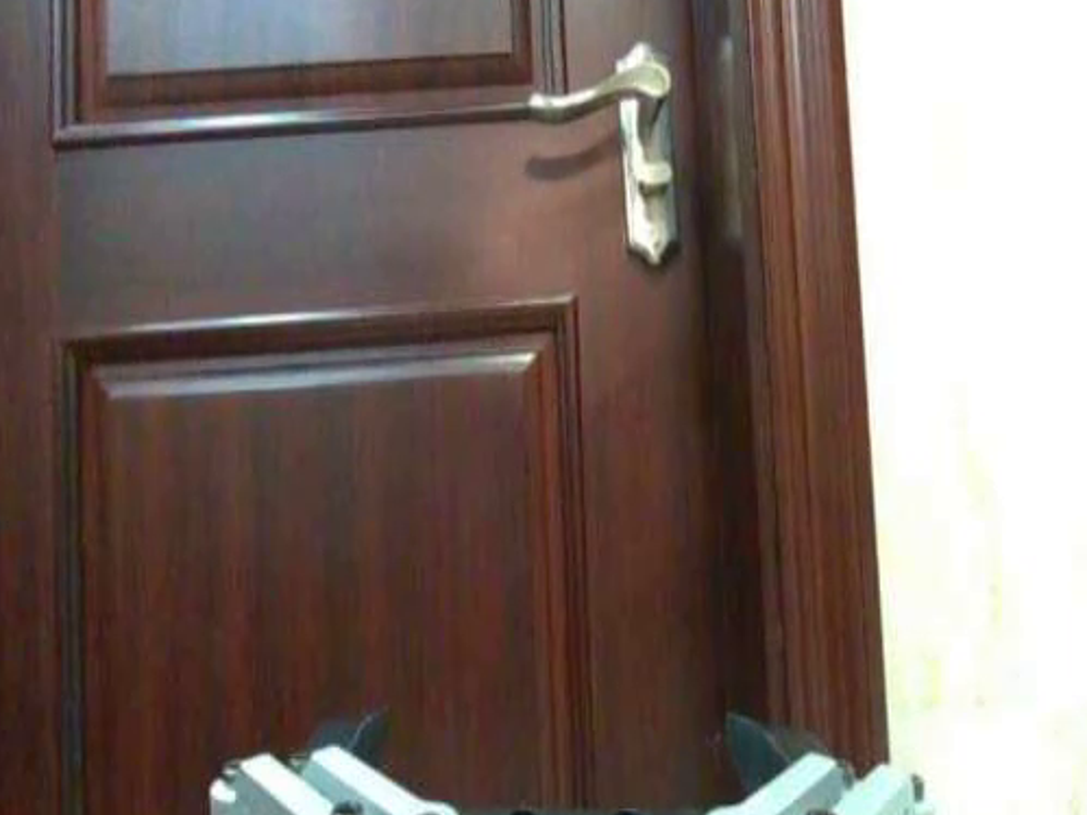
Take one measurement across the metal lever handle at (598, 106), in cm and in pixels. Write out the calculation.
Actual span ≈ 10.1 cm
Endpoints: (550, 121), (669, 85)
Span in the image = √((669 - 550)² + (121 - 85)²) = 124 px
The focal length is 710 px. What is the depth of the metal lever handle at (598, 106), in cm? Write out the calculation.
Distance = focal length · actual span / span in the image = 710 · 10.1 / 124 = 57.8 cm
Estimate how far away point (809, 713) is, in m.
0.490
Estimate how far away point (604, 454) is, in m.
0.606
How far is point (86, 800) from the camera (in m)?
0.581
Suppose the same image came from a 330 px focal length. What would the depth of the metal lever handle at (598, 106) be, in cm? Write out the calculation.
Distance = focal length · actual span / span in the image = 330 · 10.1 / 124 = 26.9 cm
